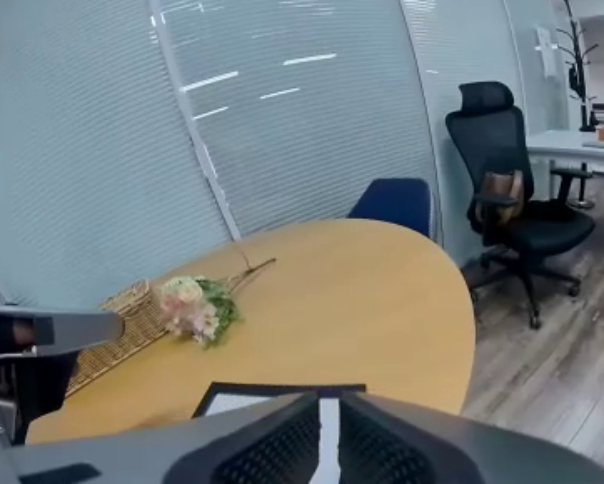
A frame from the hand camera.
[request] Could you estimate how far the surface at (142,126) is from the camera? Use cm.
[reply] about 79.5 cm
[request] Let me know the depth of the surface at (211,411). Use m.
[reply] about 0.252 m
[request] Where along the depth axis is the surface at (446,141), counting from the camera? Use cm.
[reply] about 119.5 cm
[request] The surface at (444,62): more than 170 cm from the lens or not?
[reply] no
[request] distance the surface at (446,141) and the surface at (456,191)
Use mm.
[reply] about 300 mm
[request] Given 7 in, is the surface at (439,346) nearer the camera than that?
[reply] no
